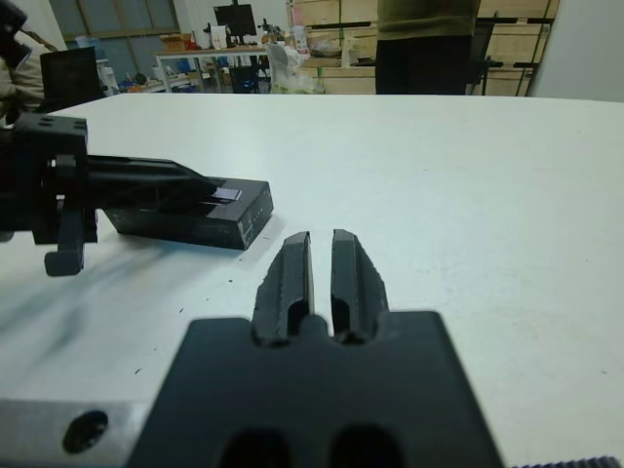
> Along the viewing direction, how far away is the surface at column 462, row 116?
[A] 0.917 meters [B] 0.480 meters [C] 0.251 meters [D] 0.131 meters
[B]
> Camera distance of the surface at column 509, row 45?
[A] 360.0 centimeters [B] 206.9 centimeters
[B]
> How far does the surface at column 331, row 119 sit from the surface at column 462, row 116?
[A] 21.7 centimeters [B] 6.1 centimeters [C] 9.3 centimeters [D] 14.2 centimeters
[A]
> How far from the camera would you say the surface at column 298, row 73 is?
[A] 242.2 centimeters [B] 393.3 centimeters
[A]
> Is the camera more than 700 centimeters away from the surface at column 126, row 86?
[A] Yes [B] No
[B]
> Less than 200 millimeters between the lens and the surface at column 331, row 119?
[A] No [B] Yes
[A]
